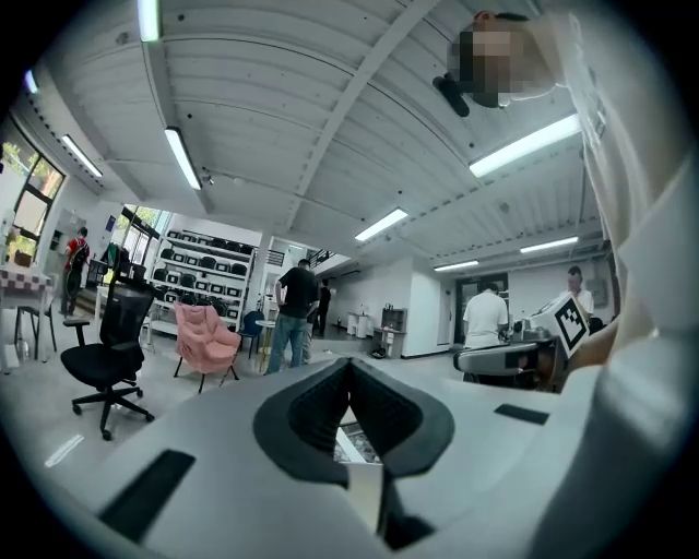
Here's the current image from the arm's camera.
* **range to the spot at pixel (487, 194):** 1.74 metres
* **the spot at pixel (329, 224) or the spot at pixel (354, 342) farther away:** the spot at pixel (354, 342)
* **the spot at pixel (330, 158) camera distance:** 1.81 metres
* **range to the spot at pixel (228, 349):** 1.60 metres
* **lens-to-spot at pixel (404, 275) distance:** 4.55 metres
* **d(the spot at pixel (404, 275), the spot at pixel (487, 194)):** 3.02 metres
